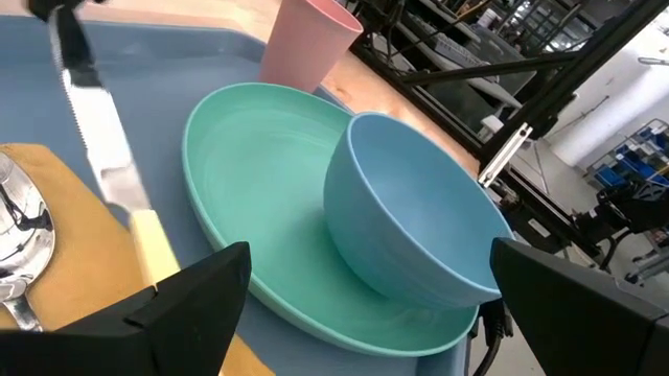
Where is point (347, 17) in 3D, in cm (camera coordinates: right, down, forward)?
(1.0, -17.9, 34.5)

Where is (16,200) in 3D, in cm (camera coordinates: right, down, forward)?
(-13.1, 0.3, 13.6)

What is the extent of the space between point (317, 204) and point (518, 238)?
0.573 m

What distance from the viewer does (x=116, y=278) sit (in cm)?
14.7

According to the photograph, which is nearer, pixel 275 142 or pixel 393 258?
pixel 393 258

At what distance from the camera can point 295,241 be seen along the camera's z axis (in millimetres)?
237

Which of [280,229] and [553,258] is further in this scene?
[280,229]

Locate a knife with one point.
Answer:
(106, 157)

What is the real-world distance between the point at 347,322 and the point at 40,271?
0.156m

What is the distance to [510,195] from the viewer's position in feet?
2.223

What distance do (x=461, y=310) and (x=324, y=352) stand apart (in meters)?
0.108

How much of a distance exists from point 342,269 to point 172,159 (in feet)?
0.457

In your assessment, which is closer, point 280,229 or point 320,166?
point 280,229

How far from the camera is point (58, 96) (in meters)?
0.208

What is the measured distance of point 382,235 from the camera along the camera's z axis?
17.9 cm

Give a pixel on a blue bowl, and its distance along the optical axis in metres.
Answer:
[418, 220], 0.293 metres

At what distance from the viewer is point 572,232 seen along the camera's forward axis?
65.0 centimetres

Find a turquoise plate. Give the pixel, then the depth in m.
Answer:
(252, 178), 0.259 m

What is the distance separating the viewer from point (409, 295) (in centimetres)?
19.7

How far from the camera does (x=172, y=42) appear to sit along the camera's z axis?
304 millimetres
